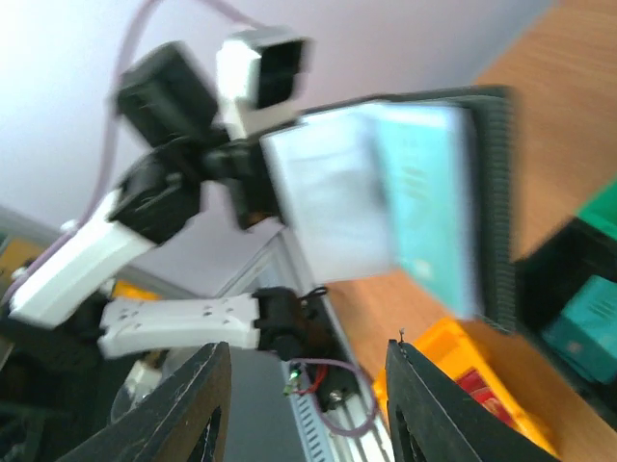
the point at (556,264) z distance from camera	39.3 cm.
Distance (the point at (556,264), the teal card near (430,212))	30.4 cm.
distant one of the point at (15,296), the teal card near (430,212)	The point at (15,296).
the point at (170,402) camera range	6.4 cm.
